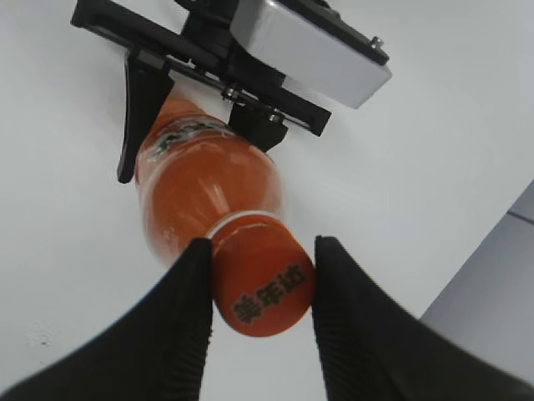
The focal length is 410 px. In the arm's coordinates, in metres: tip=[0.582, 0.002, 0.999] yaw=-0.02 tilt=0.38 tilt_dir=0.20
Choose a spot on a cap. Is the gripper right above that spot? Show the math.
Cap: at (262, 287)
Where the gripper would land: (265, 270)
Offset right in the image ≈ -0.005 m
Offset up in the image ≈ 0.003 m
Image right, in the arm's axes = (cos(yaw), sin(yaw)) = (cos(-0.02), sin(-0.02)) = (1.000, -0.020)
Image up, in the arm's axes = (-sin(yaw), cos(yaw)) = (0.020, 1.000)
Move = offset right · image right + offset up · image up = -0.005 · (1.000, -0.020) + 0.003 · (0.020, 1.000) = (-0.005, 0.003) m
New position = tip + move = (0.582, 0.002) + (-0.005, 0.003) = (0.577, 0.005) m
Distance to move = √((-0.005)² + 0.003²) = 0.006 m
Lined up (within 0.02 m)? 0.006 < 0.02, so yes
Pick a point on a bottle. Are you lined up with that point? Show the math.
Bottle: at (205, 184)
Where the gripper would land: (265, 270)
Offset right in the image ≈ -0.007 m
Offset up in the image ≈ 0.017 m
Image right, in the arm's axes = (cos(yaw), sin(yaw)) = (cos(-0.02), sin(-0.02)) = (1.000, -0.020)
Image up, in the arm's axes = (-sin(yaw), cos(yaw)) = (0.020, 1.000)
Move = offset right · image right + offset up · image up = -0.007 · (1.000, -0.020) + 0.017 · (0.020, 1.000) = (-0.007, 0.017) m
New position = tip + move = (0.582, 0.002) + (-0.007, 0.017) = (0.575, 0.019) m
Distance to move = √((-0.007)² + 0.017²) = 0.018 m
Lined up (within 0.02 m)? 0.018 < 0.02, so yes
